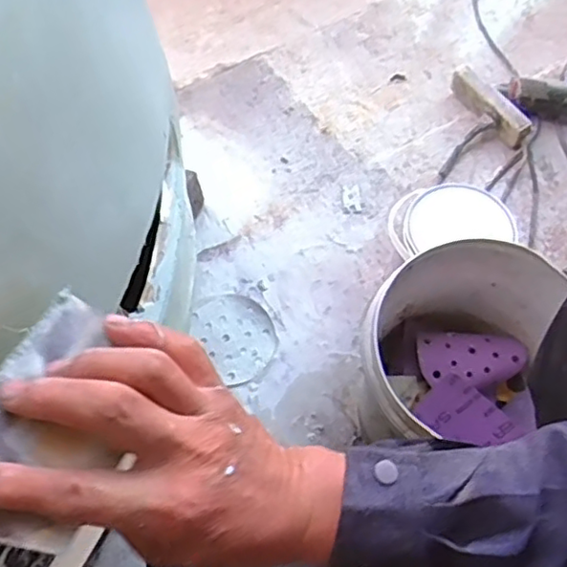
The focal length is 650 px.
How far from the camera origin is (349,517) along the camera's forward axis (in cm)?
34.5

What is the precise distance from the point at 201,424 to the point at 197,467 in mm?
23

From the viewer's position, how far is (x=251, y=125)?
3.803ft

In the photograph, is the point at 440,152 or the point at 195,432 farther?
the point at 440,152

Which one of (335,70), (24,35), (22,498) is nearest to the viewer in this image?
(22,498)

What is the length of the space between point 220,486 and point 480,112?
3.266 ft

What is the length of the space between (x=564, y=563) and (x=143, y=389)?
251 millimetres

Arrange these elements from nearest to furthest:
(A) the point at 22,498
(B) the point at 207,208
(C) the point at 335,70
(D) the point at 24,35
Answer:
(A) the point at 22,498
(D) the point at 24,35
(B) the point at 207,208
(C) the point at 335,70

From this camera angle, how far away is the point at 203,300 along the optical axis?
0.976m

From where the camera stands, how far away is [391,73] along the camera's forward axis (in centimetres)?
124.6

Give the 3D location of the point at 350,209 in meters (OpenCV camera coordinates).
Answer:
(0.110, -0.120, 1.061)

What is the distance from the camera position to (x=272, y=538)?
340 millimetres

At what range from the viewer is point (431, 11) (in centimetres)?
130.3

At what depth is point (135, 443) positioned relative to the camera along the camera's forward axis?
308 millimetres

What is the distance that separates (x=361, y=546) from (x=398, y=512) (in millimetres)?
28

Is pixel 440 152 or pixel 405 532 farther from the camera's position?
pixel 440 152

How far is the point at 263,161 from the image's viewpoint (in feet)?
3.674

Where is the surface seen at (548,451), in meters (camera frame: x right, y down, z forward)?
(0.155, 0.099, 0.365)

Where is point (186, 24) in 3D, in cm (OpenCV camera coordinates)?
(-19.0, -51.4, 133.4)

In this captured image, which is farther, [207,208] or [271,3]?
[271,3]

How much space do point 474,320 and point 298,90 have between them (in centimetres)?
56.9

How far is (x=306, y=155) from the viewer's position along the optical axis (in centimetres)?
112.4

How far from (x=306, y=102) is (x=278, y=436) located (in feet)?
2.036
